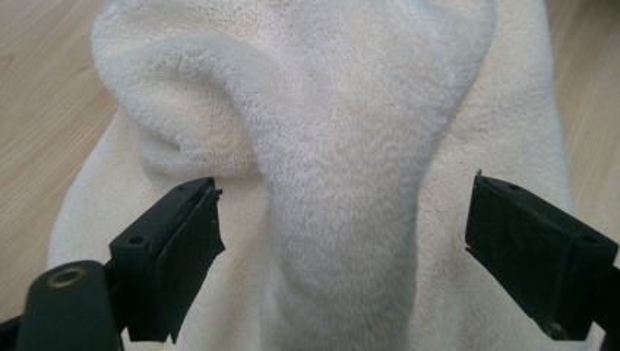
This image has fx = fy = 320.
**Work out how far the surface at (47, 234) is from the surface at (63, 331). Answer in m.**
0.178

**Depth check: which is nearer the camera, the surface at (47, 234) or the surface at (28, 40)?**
surface at (47, 234)

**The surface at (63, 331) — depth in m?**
0.048

